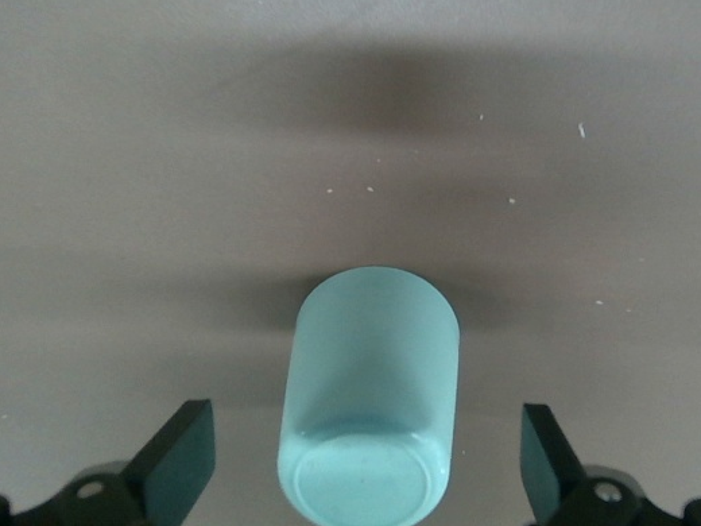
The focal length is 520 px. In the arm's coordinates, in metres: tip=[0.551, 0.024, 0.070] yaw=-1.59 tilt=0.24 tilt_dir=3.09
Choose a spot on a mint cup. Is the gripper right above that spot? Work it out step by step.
Mint cup: at (372, 375)
Spot straight below the gripper: (373, 415)
Gap right in the image ~ 0.000 m
Gap up in the image ~ 0.006 m
Image right, in the arm's axes = (cos(yaw), sin(yaw)) = (cos(-1.59), sin(-1.59)) = (-0.019, -1.000)
Image up, in the arm's axes = (-sin(yaw), cos(yaw)) = (1.000, -0.019)
Move = gap right * image right + gap up * image up = 0.000 * (-0.019, -1.000) + 0.006 * (1.000, -0.019) = (0.006, 0.000) m
Target = tip + move = (0.551, 0.024) + (0.006, 0.000) = (0.557, 0.024) m
Length of the move = sqrt(0.006**2 + 0.000**2) = 0.006 m
Lined up (within 0.02 m)? 0.006 < 0.02, so yes
